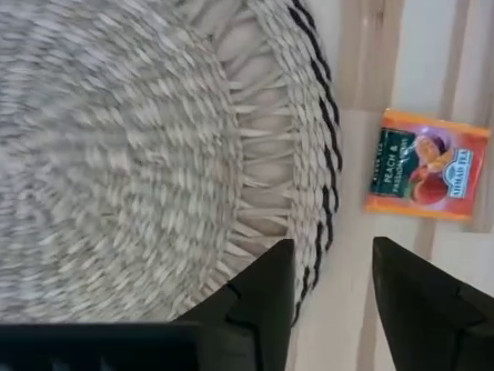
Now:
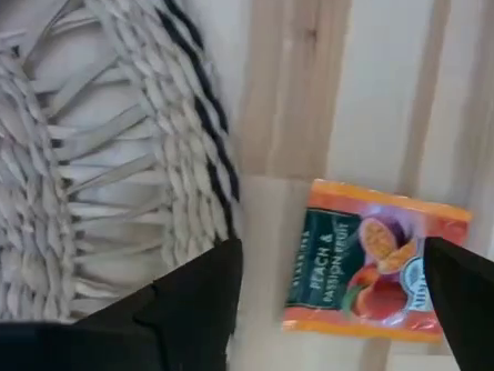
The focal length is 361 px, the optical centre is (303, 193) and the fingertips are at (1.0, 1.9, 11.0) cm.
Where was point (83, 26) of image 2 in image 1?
[246, 20]
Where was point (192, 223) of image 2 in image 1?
[311, 139]
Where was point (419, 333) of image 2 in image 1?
[456, 214]
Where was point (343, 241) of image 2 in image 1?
[404, 150]
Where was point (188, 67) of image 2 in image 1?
[307, 41]
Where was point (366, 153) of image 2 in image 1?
[418, 91]
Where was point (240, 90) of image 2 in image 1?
[336, 53]
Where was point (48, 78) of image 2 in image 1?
[227, 52]
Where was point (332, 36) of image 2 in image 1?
[393, 14]
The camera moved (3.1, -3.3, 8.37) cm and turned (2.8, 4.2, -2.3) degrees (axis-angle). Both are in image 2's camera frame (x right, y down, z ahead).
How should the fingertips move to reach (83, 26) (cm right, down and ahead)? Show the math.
Match in image 1: (246, 20)
Lens distortion: small
Corrected for the turn = (246, 20) rotated by (-2.8, -4.2, 2.3) degrees = (227, 36)
Disparity in x = 227 - 83 = 144 px
Pixels from centre = 227 - 303 = -76 px
Depth = (focal length * move right - pixels from centre * move ahead) / disparity = (361 * 3.1 - (-76) * 8.37) / 144 = (1119.1 - (-636.12)) / 144 = 1755.22 / 144 = 12.2 cm
Right of the camera = (x - centre x) * depth / focal length = (83 - 303) * 12.2 / 361 = -7.4 cm
Down from the camera = (y - centre y) * depth / focal length = (26 - 193) * 12.2 / 361 = -5.6 cm
Offset = (right, down, depth) - fingertips = (-7.4, -5.6, 12.2) - (1.0, 1.9, 11.0) = (-8.4, -7.5, 1.2) cm
Would the fingertips close on that exact spot? no
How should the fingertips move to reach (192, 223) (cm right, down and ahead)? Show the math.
Match in image 1: (311, 139)
Lens distortion: small
Corrected for the turn = (311, 139) rotated by (-2.8, -4.2, 2.3) degrees = (286, 157)
Disparity in x = 286 - 192 = 94 px
Pixels from centre = 286 - 303 = -17 px
Depth = (focal length * move right - pixels from centre * move ahead) / disparity = (361 * 3.1 - (-17) * 8.37) / 94 = (1119.1 - (-142.29)) / 94 = 1261.39 / 94 = 13.4 cm
Right of the camera = (x - centre x) * depth / focal length = (192 - 303) * 13.4 / 361 = -4.1 cm
Down from the camera = (y - centre y) * depth / focal length = (223 - 193) * 13.4 / 361 = 1.1 cm
Offset = (right, down, depth) - fingertips = (-4.1, 1.1, 13.4) - (1.0, 1.9, 11.0) = (-5.1, -0.8, 2.4) cm
Would the fingertips close on that exact spot? no
